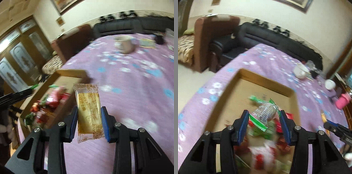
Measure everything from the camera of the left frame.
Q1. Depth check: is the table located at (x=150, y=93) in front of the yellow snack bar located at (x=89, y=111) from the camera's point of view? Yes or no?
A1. No.

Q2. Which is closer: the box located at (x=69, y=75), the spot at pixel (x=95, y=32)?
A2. The box located at (x=69, y=75).

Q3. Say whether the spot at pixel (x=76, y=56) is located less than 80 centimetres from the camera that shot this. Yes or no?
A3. Yes.

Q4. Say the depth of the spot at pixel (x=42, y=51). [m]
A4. 2.56 metres.

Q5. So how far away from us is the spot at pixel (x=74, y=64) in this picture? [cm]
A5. 41 centimetres.

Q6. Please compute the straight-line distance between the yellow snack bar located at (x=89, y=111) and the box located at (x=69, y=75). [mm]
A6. 249 millimetres.

